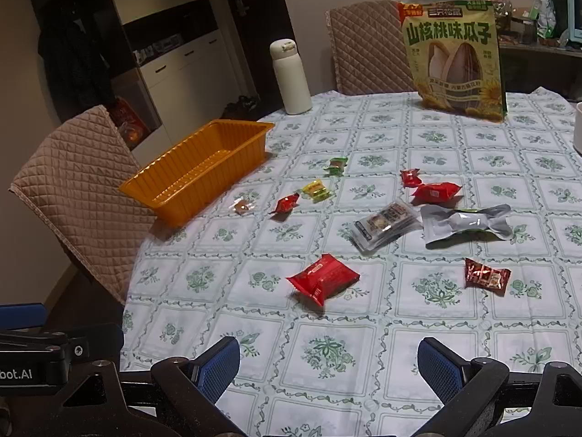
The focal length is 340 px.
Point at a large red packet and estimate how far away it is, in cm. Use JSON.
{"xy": [323, 280], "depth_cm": 36.1}
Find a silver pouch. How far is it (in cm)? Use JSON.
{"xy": [465, 222], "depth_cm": 38.2}
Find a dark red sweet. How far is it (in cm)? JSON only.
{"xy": [485, 275], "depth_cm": 33.3}
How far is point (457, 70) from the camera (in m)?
0.55
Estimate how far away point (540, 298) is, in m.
0.31
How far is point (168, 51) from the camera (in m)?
2.18
